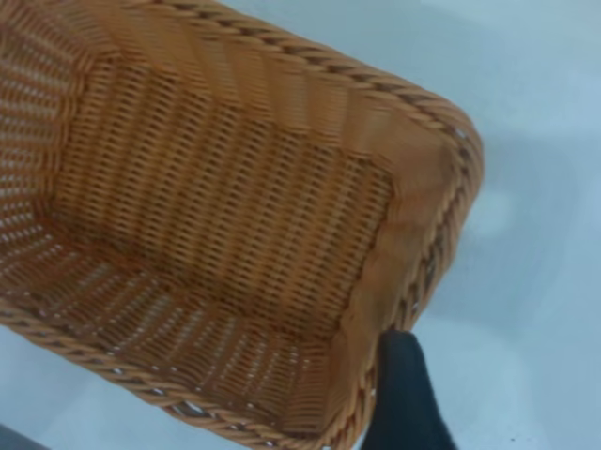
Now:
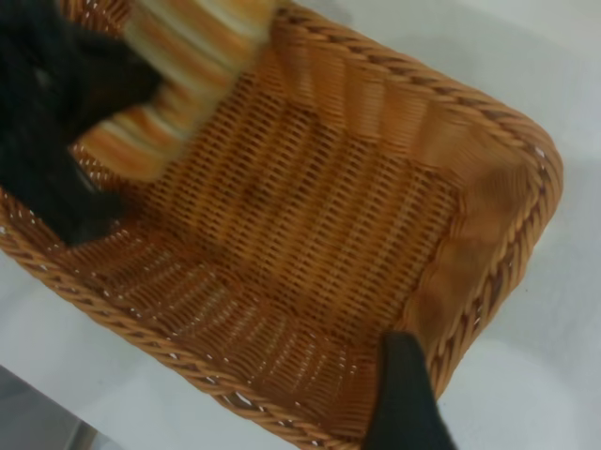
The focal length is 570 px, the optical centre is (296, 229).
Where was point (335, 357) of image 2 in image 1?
[287, 354]
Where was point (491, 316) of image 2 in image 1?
[428, 298]
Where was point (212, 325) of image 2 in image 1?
[157, 335]
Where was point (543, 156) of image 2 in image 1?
[463, 136]
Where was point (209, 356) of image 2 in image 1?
[155, 367]
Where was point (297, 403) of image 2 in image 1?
[249, 405]
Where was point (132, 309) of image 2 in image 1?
[71, 327]
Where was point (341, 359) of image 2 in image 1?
[292, 355]
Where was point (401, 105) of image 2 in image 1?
[323, 95]
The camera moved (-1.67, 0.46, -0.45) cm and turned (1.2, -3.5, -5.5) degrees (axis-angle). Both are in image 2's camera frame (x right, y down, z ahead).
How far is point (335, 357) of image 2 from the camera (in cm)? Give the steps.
Same point in image 1: (287, 354)
Lens distortion: small
Without the rotation = (287, 354) rotated by (-1.2, 3.5, 5.5) degrees = (309, 367)
Disparity in x = 309 - 335 = -26 px
Pixels from centre = 309 - 296 = 13 px
Depth = (focal length * move right - pixels from centre * move ahead) / disparity = (570 * (-1.67) - 13 * (-0.45)) / (-26) = (-951.9 - (-5.85)) / (-26) = -946.05 / (-26) = 36.4 cm
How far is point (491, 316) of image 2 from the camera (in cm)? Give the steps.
Same point in image 1: (428, 298)
Lens distortion: small
Without the rotation = (428, 298) rotated by (-1.2, 3.5, 5.5) degrees = (458, 326)
Disparity in x = 458 - 491 = -33 px
Pixels from centre = 458 - 296 = 162 px
Depth = (focal length * move right - pixels from centre * move ahead) / disparity = (570 * (-1.67) - 162 * (-0.45)) / (-33) = (-951.9 - (-72.9)) / (-33) = -879 / (-33) = 26.6 cm
